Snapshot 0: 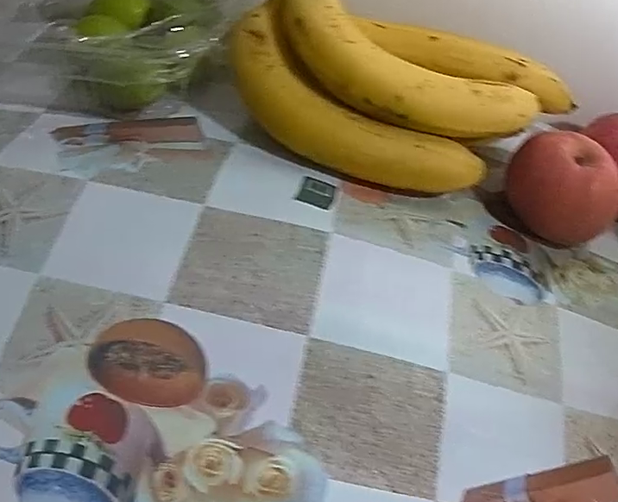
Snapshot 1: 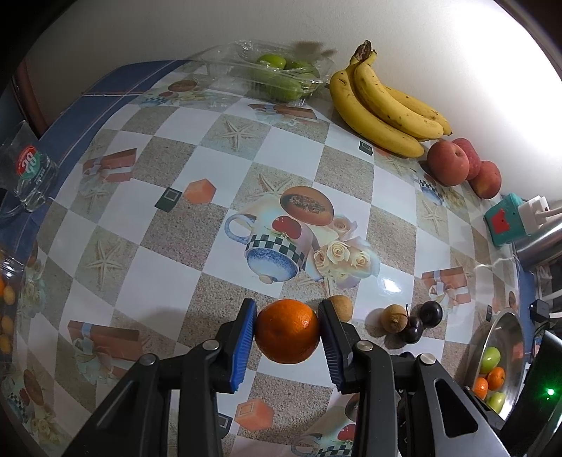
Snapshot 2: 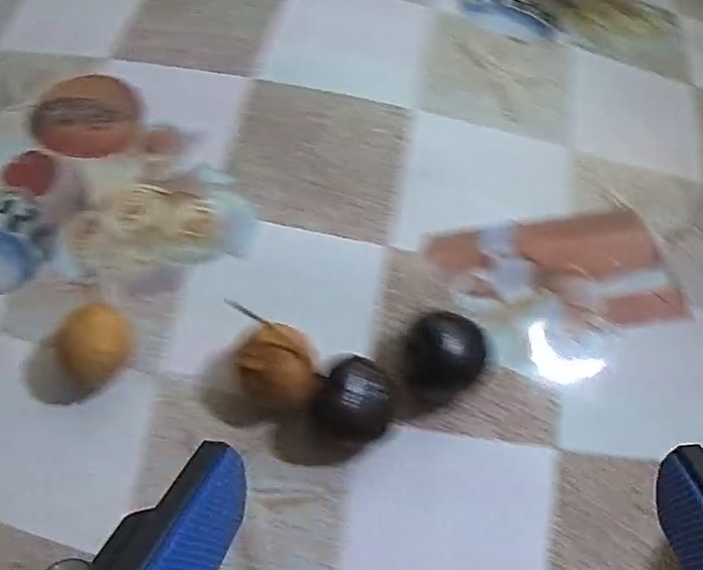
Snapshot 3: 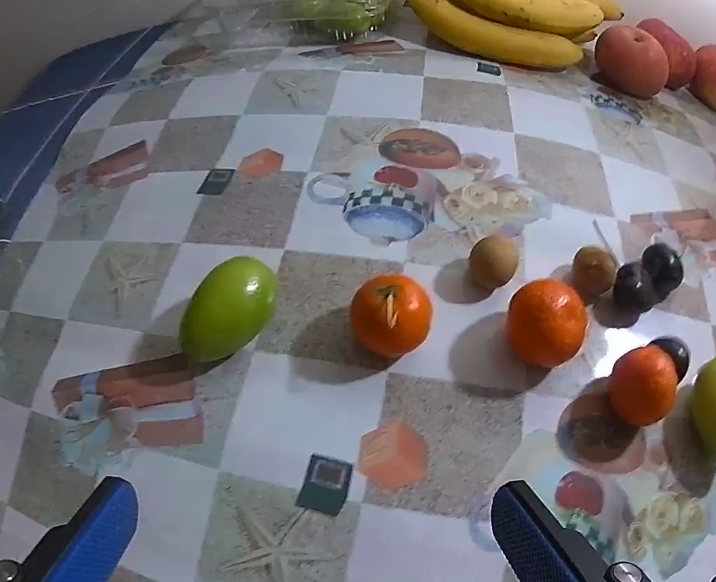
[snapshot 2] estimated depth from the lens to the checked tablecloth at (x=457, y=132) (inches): 9
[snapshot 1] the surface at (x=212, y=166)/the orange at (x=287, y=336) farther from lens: surface at (x=212, y=166)
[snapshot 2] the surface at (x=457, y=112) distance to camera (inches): 9
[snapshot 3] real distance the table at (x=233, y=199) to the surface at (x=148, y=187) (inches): 3
